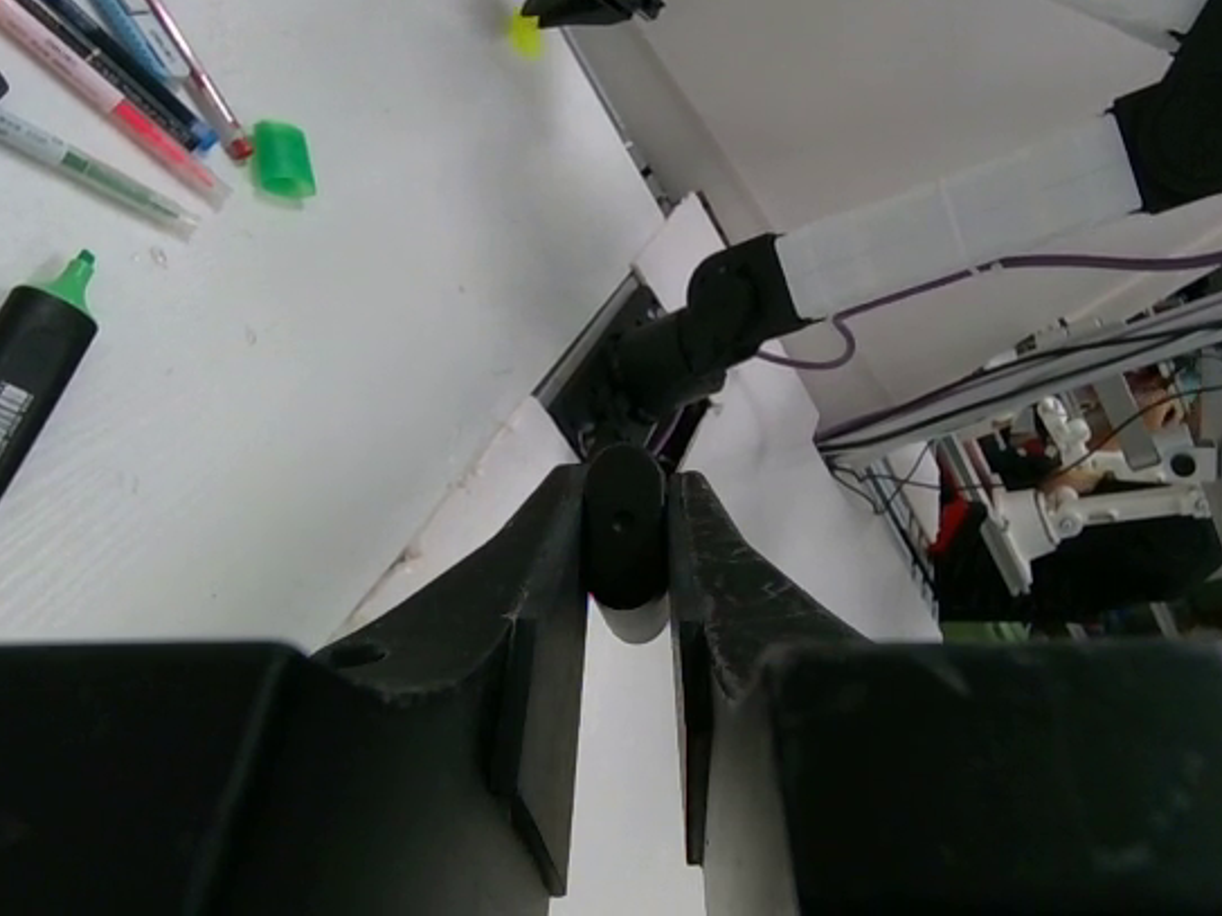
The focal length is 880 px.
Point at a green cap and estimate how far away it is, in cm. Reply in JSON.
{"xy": [280, 145], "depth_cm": 40.8}
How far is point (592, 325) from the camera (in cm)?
62.1
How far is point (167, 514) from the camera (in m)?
0.317
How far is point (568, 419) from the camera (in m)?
0.545
